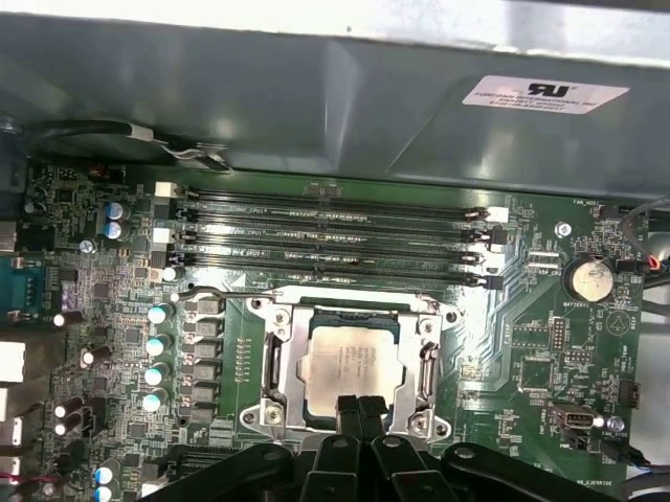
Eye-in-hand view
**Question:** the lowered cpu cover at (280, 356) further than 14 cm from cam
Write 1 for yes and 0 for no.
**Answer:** 1

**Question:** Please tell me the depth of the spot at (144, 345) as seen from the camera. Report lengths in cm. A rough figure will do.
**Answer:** 20

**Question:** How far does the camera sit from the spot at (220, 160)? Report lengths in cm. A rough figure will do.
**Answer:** 19

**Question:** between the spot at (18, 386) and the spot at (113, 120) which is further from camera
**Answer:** spot at (18, 386)

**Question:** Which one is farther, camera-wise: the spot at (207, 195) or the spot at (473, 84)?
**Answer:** spot at (207, 195)

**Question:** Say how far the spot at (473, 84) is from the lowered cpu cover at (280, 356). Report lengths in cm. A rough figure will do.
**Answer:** 15

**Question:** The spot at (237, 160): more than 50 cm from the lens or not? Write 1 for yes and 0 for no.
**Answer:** 0

